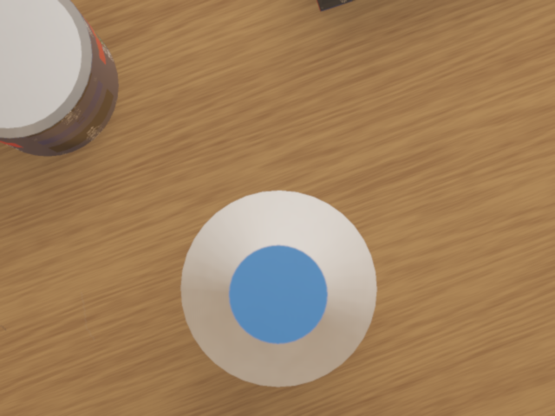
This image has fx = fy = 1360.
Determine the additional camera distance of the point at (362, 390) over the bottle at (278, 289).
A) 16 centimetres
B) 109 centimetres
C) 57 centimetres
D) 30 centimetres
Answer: D
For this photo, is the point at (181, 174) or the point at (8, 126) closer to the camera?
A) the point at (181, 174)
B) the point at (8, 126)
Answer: B
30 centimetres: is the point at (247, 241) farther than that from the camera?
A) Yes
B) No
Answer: A
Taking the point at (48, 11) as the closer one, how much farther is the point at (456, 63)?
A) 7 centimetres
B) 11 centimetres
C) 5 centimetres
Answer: B
